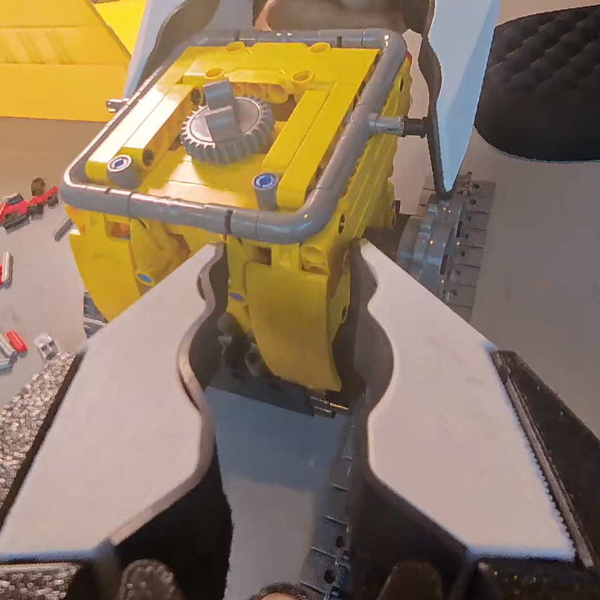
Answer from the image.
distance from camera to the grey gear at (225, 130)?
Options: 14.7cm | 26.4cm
14.7cm
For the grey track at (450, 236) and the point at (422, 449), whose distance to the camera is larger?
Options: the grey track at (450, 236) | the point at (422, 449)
the grey track at (450, 236)
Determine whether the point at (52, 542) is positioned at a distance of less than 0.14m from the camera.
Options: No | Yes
Yes
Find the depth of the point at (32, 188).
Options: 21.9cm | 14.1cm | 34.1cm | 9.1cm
34.1cm
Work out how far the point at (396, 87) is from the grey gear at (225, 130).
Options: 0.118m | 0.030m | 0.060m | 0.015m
0.060m
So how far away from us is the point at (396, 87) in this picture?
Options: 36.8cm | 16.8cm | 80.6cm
16.8cm
